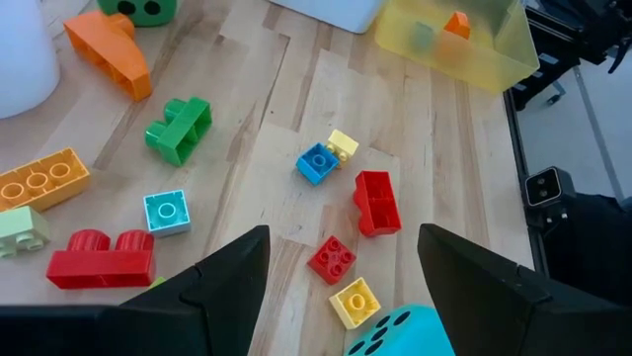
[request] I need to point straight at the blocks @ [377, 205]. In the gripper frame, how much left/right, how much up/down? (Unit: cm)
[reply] It's 4.8 centimetres right and 7.6 centimetres down.
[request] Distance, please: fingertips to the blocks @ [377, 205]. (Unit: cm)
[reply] I estimate 21.5 centimetres.
